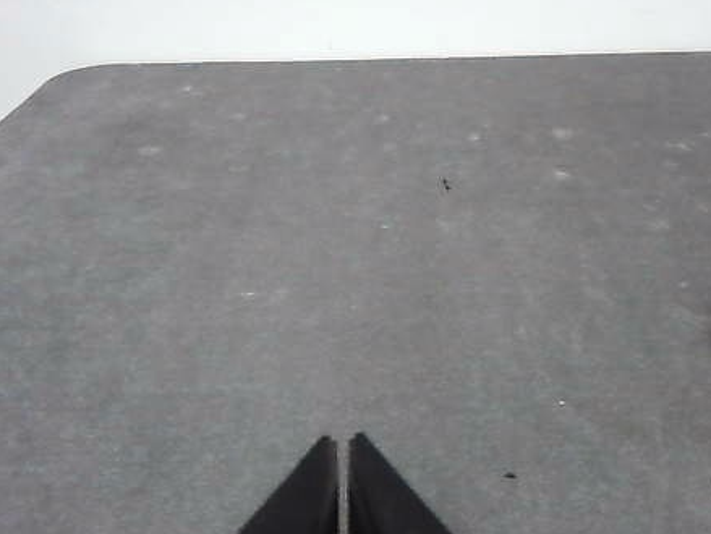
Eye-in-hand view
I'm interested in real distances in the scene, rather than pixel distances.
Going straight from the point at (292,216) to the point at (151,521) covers 22.4 centimetres.
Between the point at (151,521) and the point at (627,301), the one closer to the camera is the point at (151,521).
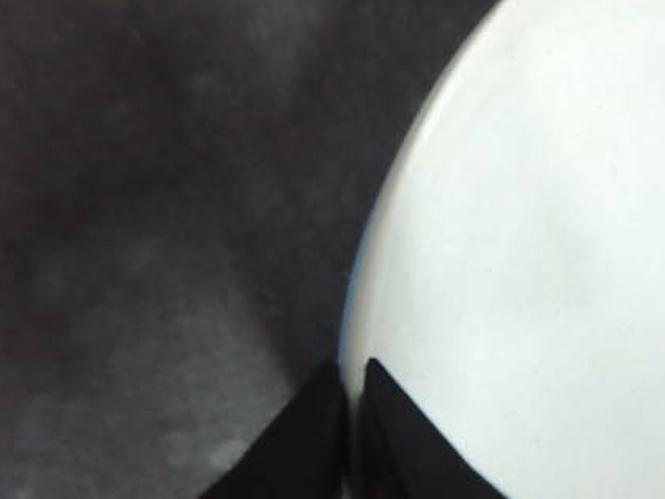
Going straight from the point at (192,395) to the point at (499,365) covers 7.4 centimetres.
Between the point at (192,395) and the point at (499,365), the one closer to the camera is the point at (499,365).
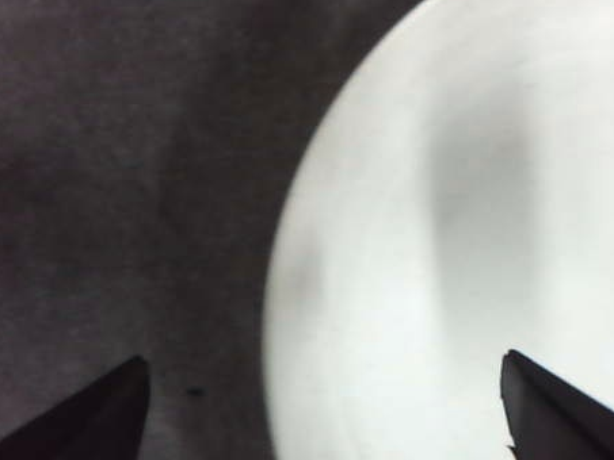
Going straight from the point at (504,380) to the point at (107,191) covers 10.3 centimetres.
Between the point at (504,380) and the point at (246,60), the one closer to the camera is the point at (504,380).
